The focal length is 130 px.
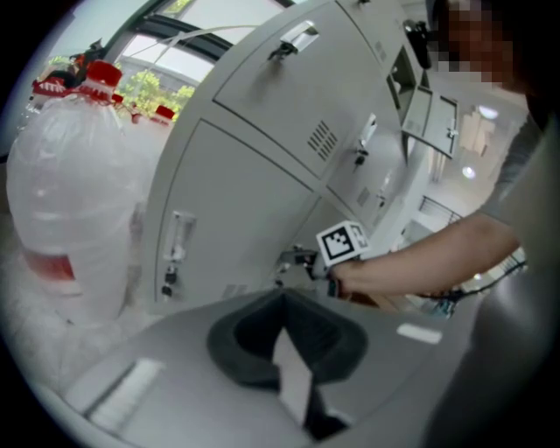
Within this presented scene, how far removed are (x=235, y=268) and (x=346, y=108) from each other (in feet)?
1.558

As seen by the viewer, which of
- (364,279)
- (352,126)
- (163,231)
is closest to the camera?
(163,231)

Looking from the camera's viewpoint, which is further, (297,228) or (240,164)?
(297,228)

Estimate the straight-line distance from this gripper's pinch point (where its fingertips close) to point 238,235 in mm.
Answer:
186

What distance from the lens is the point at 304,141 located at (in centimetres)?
23.5

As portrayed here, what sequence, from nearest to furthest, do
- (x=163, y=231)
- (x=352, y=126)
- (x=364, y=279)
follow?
(x=163, y=231)
(x=364, y=279)
(x=352, y=126)

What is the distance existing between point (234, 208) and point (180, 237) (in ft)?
0.371

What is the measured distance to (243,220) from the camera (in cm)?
25.4

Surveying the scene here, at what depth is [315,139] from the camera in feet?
0.807

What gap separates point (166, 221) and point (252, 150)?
18.8 cm

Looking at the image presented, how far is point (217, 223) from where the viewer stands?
0.757ft

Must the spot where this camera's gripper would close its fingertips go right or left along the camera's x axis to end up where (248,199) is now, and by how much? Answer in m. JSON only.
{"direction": "left", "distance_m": 0.069}

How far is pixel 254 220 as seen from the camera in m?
0.266

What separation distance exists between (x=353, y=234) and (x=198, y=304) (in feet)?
1.401

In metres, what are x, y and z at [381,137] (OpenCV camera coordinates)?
(0.345, -0.298, 0.342)

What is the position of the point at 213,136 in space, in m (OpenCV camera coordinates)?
(-0.099, -0.128, 0.161)

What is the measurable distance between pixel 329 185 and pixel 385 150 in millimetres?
332

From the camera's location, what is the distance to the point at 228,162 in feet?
0.624

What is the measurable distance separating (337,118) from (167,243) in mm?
440

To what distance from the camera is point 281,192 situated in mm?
265

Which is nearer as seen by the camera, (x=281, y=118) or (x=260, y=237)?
(x=281, y=118)

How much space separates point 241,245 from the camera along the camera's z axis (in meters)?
0.281

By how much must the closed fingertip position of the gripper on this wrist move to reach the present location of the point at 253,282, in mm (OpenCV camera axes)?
(-91, 120, 259)

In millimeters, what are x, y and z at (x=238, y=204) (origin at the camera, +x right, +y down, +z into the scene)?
(-78, -36, 233)

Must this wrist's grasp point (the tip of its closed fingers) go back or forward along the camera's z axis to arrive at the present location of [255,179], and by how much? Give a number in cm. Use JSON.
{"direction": "forward", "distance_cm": 11.7}

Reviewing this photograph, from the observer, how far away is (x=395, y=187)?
1.903 feet
